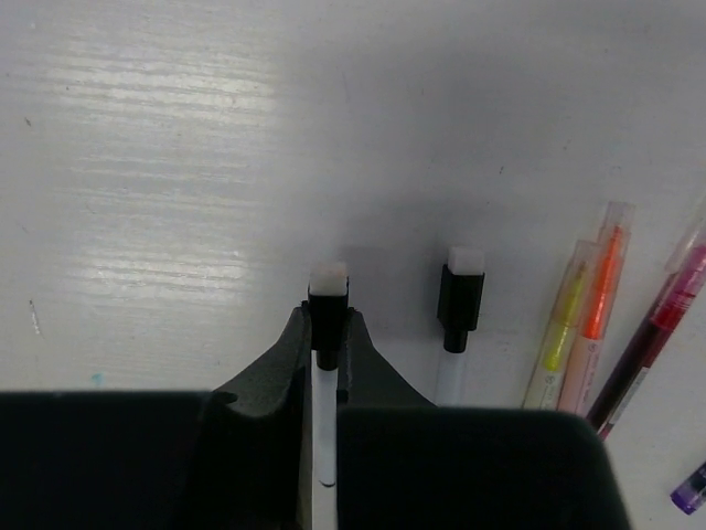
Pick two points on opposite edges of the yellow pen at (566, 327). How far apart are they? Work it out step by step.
True size ≈ 1.1 cm
Endpoints: (550, 322), (576, 330)
Size in the image = √((576 − 550)² + (330 − 322)²) = 27 px
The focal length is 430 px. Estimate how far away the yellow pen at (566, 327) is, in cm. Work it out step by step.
Distance = focal length × true size / size in the image = 430 × 1.1 / 27 = 17.5 cm
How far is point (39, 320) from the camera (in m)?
0.16
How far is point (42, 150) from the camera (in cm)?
13.9
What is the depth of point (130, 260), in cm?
15.3
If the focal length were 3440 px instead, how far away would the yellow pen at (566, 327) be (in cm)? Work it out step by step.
Distance = focal length × true size / size in the image = 3440 × 1.1 / 27 = 140.1 cm
